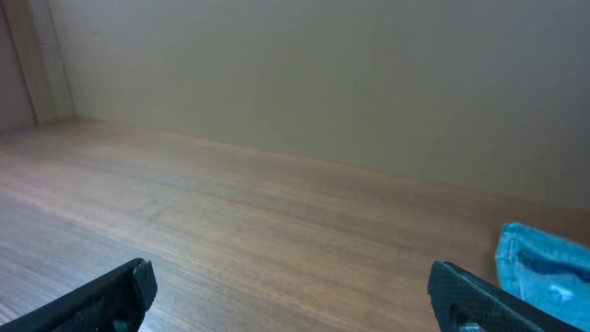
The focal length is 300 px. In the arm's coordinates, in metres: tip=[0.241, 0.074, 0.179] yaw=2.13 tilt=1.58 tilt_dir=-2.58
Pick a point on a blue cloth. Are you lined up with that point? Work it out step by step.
Blue cloth: pixel (541, 263)
Spot straight below the gripper: below the image
Gap right in the image ≈ 0.308 m
Gap up in the image ≈ 0.207 m
Image right, in the arm's axes = (cos(yaw), sin(yaw)) = (cos(2.13), sin(2.13)) = (-0.531, 0.848)
Image up, in the arm's axes = (-sin(yaw), cos(yaw)) = (-0.848, -0.531)
Move = gap right × image right + gap up × image up = 0.308 × (-0.531, 0.848) + 0.207 × (-0.848, -0.531) = (-0.339, 0.151) m
Target = tip + move = (0.241, 0.074) + (-0.339, 0.151) = (-0.098, 0.225) m
Length of the move = √((-0.339)² + 0.151²) = 0.371 m
Lined up (within 0.02 m)? 0.371 ≥ 0.02, so no
